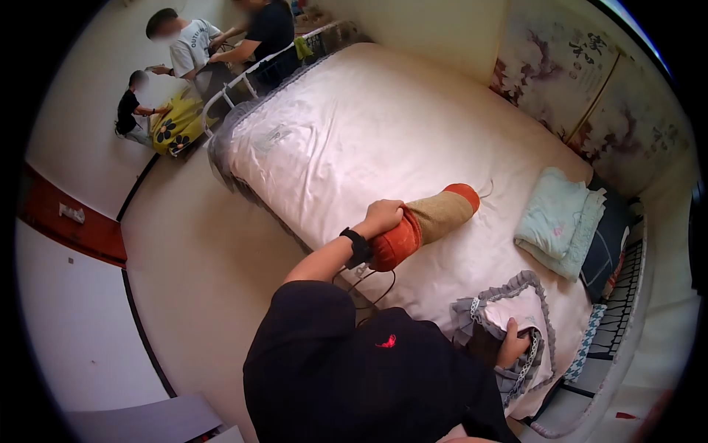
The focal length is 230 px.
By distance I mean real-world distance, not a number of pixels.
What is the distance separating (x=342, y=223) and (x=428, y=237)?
393 mm

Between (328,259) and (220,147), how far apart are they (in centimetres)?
113.1

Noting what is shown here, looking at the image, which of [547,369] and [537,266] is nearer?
[547,369]

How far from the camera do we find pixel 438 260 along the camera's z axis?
799 millimetres

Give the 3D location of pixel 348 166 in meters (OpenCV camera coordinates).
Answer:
(-0.057, -0.316, 0.972)

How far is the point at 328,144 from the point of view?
3.303 ft

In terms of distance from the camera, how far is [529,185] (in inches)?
34.31

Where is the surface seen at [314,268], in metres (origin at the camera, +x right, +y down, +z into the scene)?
(-0.088, 0.059, 0.419)

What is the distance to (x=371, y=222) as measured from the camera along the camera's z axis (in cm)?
50.0

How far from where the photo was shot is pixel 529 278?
0.699 metres

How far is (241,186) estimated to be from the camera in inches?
49.77

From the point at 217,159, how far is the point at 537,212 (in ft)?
5.459

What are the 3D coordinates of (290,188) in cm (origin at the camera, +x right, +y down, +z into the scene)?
(-31.2, -21.5, 95.5)

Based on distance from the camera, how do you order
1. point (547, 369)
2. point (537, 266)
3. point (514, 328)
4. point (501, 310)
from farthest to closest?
point (537, 266), point (547, 369), point (501, 310), point (514, 328)

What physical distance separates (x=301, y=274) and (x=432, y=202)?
0.395 meters

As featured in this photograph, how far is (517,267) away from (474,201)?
1.100 ft

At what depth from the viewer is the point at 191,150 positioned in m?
2.019

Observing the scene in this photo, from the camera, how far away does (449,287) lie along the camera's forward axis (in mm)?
754

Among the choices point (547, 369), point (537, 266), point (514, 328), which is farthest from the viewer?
point (537, 266)

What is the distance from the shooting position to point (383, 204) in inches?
20.69

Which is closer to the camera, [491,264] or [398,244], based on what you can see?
[398,244]

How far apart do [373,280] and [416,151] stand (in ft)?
2.062

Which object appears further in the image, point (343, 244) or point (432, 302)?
point (432, 302)
